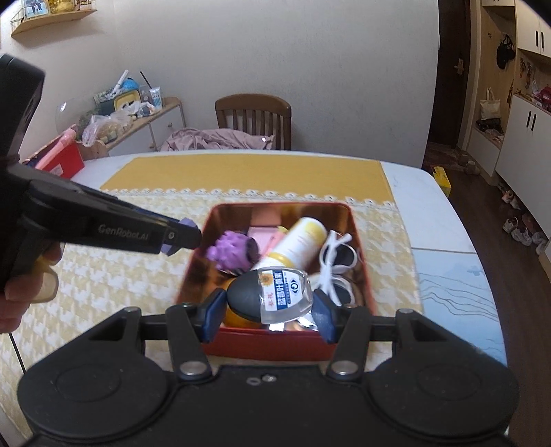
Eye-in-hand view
Q: In this picture, how far from the camera is the point at (362, 131)?
A) 1935 millimeters
B) 1131 millimeters
A: B)
Q: How far into the scene is the purple spiky ball at (229, 249), counting from the camera?
A) 291 millimeters
B) 593 millimeters
A: A)
Q: What's the front-to-back distance from the dark cap at (244, 294) to the wooden chair at (253, 119), relative to the camera?
A) 561 millimeters
B) 1000 millimeters
A: B)
Q: Give me the range from the camera to the point at (243, 161).
A) 1911 millimeters
B) 1037 millimeters
C) 306 millimeters
D) 563 millimeters
A: D)
Q: Can you tell how much farther the camera is from the point at (460, 157) than from the point at (319, 29)?
A) 1177 millimeters
B) 314 millimeters
C) 2279 millimeters
D) 608 millimeters
A: A)
Q: Depth estimate for the point at (84, 241), please.
A) 65 millimeters
B) 95 millimeters
C) 141 millimeters
D) 44 millimeters
A: B)
